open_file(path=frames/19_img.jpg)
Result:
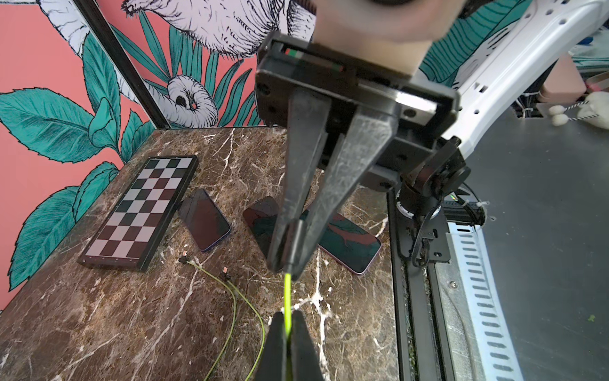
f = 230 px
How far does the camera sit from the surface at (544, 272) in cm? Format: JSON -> {"estimate_cm": 35.2}
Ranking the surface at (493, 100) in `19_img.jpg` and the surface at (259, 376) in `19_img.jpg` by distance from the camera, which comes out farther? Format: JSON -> {"estimate": "surface at (493, 100) in `19_img.jpg`"}
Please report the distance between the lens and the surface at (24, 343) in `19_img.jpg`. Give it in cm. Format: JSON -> {"estimate_cm": 36.8}
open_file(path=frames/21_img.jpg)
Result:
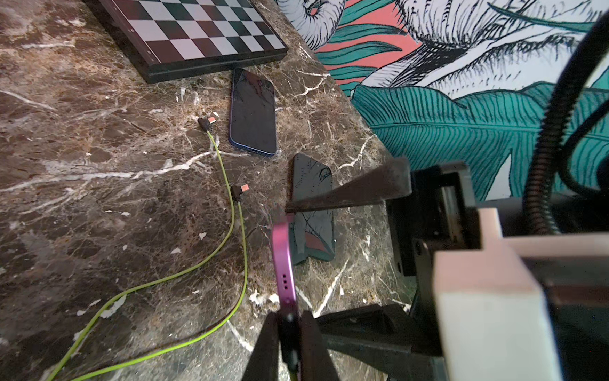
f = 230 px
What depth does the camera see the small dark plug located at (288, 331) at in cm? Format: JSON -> {"estimate_cm": 8.6}
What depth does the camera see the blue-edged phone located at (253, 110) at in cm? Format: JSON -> {"estimate_cm": 34.9}
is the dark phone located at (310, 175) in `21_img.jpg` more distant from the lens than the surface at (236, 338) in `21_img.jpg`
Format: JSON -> {"estimate": true}
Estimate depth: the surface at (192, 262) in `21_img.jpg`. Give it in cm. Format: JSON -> {"estimate_cm": 21.8}
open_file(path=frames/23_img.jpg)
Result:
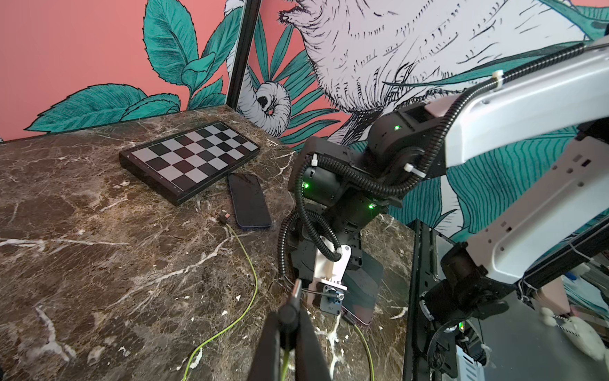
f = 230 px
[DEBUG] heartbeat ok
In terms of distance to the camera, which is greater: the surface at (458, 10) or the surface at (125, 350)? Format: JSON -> {"estimate": "surface at (458, 10)"}
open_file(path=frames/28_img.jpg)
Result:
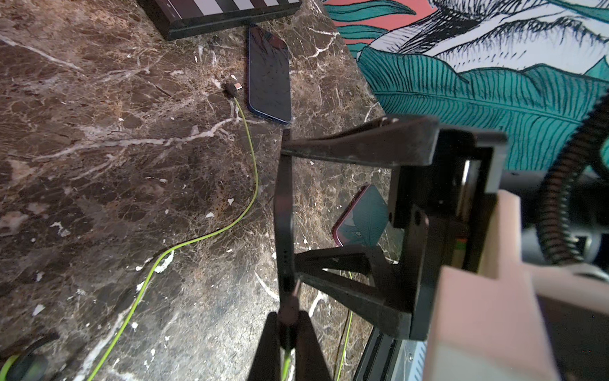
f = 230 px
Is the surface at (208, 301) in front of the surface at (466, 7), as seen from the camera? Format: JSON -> {"estimate": true}
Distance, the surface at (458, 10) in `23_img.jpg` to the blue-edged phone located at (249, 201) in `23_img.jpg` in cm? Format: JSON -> {"estimate_cm": 59.0}
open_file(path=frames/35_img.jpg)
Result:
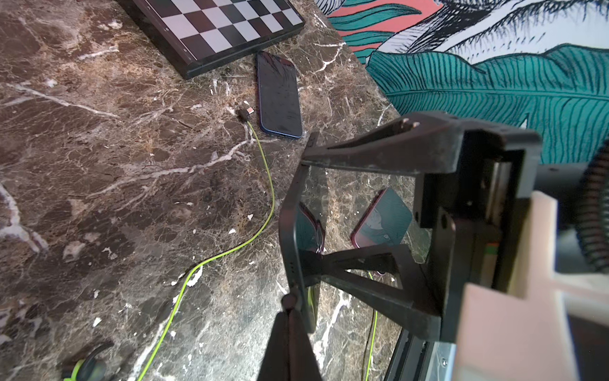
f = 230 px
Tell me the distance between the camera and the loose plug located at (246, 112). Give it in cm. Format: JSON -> {"estimate_cm": 32.6}
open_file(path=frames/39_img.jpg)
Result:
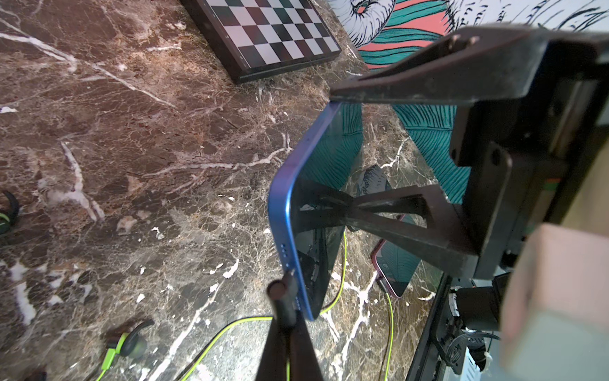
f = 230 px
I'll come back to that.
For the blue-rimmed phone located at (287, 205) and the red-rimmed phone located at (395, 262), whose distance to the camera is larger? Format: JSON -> {"estimate": "red-rimmed phone"}
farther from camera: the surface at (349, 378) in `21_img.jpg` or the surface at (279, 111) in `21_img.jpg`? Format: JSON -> {"estimate": "surface at (279, 111) in `21_img.jpg`"}
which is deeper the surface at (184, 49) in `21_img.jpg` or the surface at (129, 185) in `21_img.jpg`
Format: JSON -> {"estimate": "surface at (184, 49) in `21_img.jpg`"}
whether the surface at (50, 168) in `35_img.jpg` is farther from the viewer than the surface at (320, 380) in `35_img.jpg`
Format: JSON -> {"estimate": true}
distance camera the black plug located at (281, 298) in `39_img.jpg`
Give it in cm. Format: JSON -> {"estimate_cm": 7.2}
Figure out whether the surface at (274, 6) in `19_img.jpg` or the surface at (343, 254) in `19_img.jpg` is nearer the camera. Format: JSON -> {"estimate": "surface at (343, 254) in `19_img.jpg`"}
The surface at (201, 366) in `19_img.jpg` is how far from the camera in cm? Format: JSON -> {"estimate_cm": 32.4}
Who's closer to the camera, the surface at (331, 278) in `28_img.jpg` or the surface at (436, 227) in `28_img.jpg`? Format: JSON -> {"estimate": "surface at (436, 227) in `28_img.jpg`"}
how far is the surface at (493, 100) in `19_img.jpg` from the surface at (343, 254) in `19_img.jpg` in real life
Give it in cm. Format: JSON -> {"estimate_cm": 27.8}
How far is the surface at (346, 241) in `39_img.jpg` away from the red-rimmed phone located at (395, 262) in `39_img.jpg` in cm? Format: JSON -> {"estimate_cm": 10.1}
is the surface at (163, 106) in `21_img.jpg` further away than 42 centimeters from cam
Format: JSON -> {"estimate": false}
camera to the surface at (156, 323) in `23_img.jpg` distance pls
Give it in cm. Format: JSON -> {"estimate_cm": 27.1}
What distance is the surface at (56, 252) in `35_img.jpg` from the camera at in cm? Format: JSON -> {"estimate_cm": 17.7}
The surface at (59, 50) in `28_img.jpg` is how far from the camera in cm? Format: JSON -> {"estimate_cm": 19.0}
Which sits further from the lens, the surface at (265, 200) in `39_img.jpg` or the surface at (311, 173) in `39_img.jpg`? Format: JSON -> {"estimate": "surface at (265, 200) in `39_img.jpg`"}
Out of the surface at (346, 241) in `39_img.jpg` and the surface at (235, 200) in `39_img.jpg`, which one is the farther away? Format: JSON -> {"estimate": "surface at (346, 241) in `39_img.jpg`"}
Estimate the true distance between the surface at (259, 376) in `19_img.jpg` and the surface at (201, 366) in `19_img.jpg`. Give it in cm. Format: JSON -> {"estimate_cm": 34.9}
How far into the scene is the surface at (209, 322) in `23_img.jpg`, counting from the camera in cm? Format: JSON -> {"estimate_cm": 29.7}
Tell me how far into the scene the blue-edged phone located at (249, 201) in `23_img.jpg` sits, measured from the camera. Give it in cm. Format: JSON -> {"estimate_cm": 48.4}
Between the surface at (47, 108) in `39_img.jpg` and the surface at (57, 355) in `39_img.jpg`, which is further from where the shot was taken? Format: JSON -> {"estimate": "surface at (47, 108) in `39_img.jpg`"}
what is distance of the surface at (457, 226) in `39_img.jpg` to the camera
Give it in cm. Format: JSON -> {"estimate_cm": 14.7}
